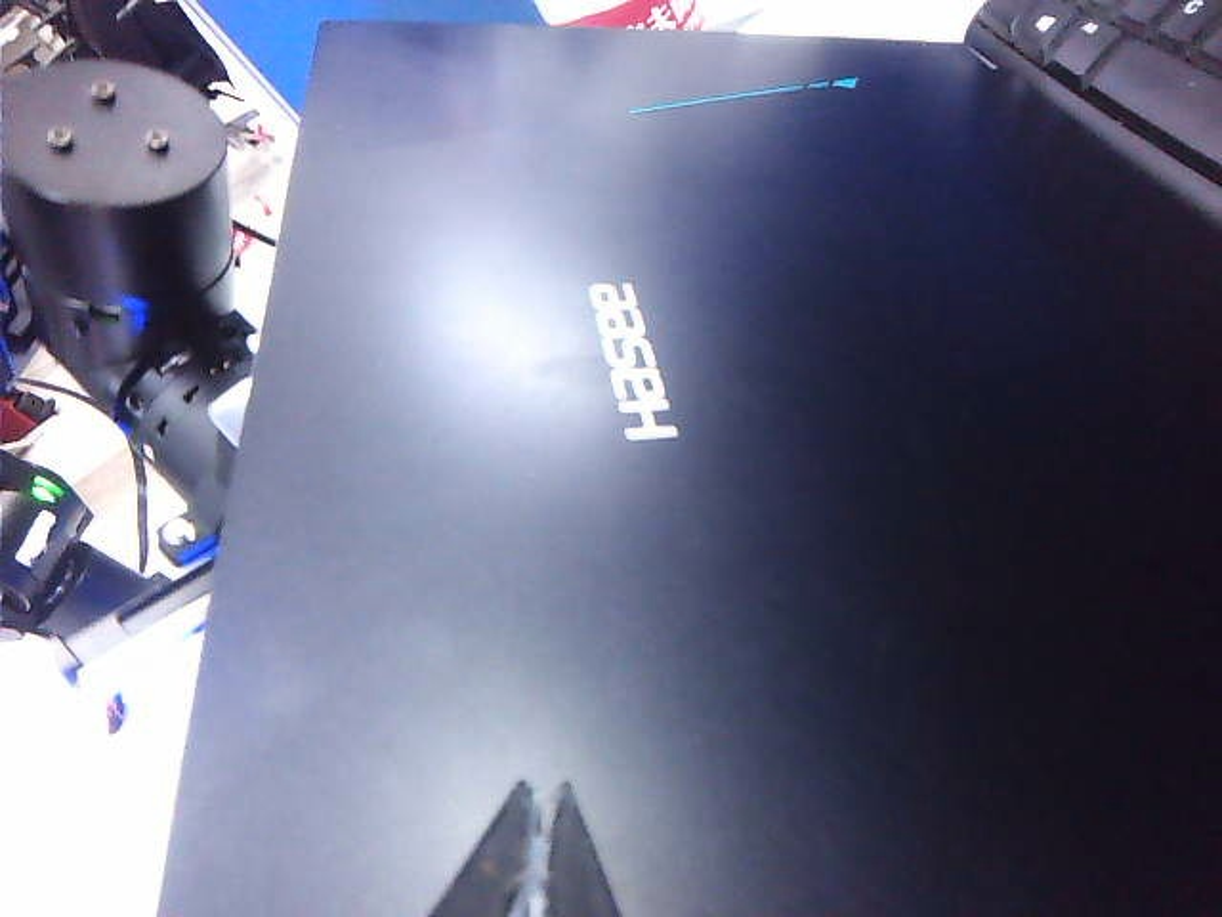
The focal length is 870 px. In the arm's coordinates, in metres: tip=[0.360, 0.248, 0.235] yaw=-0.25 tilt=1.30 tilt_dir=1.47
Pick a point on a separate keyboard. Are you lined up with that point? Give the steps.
Separate keyboard: pixel (1129, 58)
Where the gripper would land, going straight down: (651, 865)
Error right in the picture ~ 0.135 m
Error up in the picture ~ 0.255 m
Picture right, in the arm's axes = (cos(yaw), sin(yaw)) = (cos(-0.25), sin(-0.25)) = (0.969, -0.247)
Picture up, in the arm's axes = (-sin(yaw), cos(yaw)) = (0.247, 0.969)
Move = error right * picture right + error up * picture up = 0.135 * (0.969, -0.247) + 0.255 * (0.247, 0.969) = (0.194, 0.214) m
New position = tip + move = (0.360, 0.248) + (0.194, 0.214) = (0.554, 0.462) m
Distance to move = sqrt(0.194**2 + 0.214**2) = 0.289 m
Lined up (within 0.02 m)? 0.289 >= 0.02, so no
